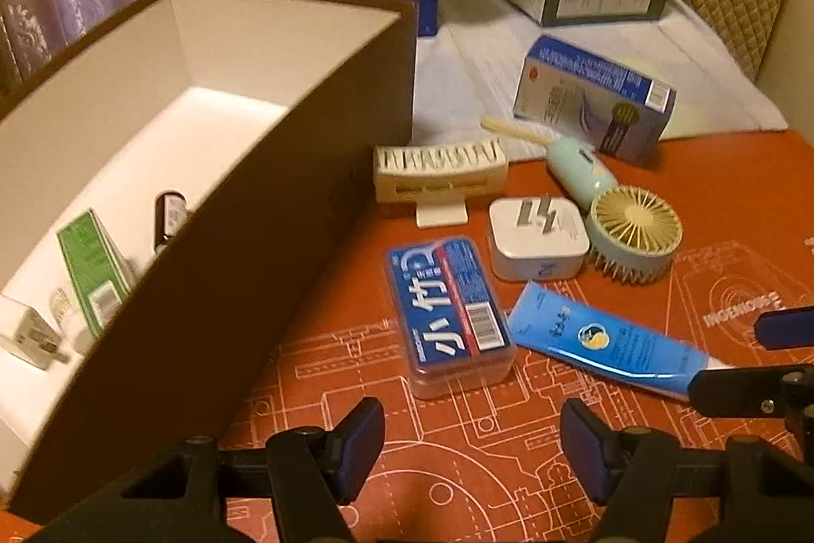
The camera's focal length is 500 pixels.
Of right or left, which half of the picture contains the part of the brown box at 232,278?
Left.
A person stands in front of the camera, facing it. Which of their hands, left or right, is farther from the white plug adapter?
Right.
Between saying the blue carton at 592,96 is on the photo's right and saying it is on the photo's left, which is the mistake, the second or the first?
The second.
